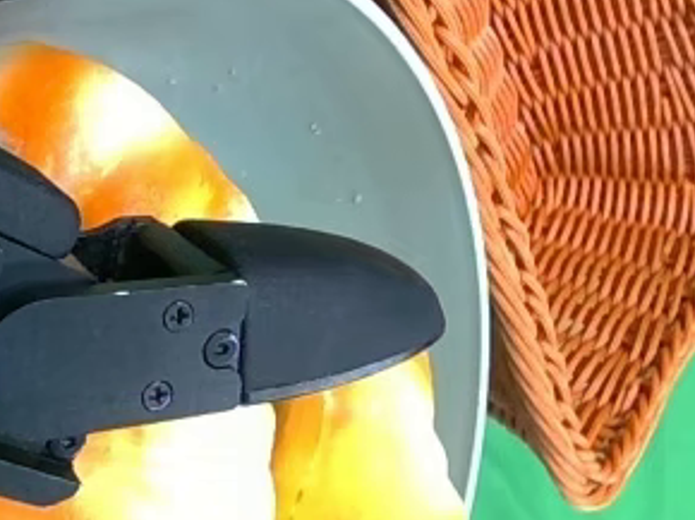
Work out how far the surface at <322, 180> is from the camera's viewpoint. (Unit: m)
0.227 m
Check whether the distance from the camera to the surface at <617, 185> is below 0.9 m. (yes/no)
Yes
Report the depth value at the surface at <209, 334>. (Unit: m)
0.099 m
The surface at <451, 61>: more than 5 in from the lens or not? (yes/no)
Yes
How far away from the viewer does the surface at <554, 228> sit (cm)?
41.7 cm
